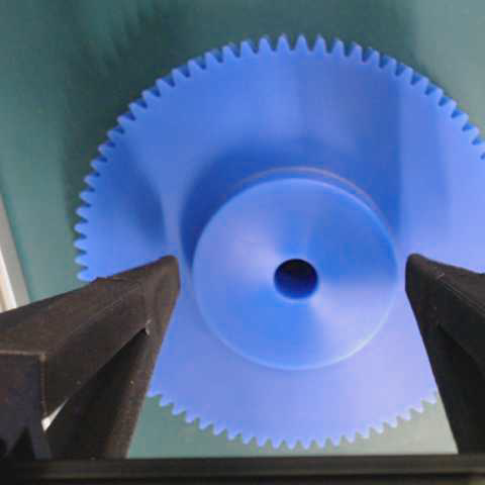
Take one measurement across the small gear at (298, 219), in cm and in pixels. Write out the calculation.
Actual size ≈ 12.5 cm
Edge pixels: (184, 410), (394, 61)
Apparent size = √((394 − 184)² + (410 − 61)²) = 407 px
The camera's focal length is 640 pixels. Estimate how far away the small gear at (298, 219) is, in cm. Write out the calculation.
Distance from the camera = focal length × actual size ÷ apparent size = 640 × 12.5 ÷ 407 = 19.7 cm
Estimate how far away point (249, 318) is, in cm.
18.5
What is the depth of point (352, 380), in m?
0.204
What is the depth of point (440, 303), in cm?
13.6
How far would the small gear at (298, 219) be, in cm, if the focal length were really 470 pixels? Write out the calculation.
Distance from the camera = focal length × actual size ÷ apparent size = 470 × 12.5 ÷ 407 = 14.4 cm
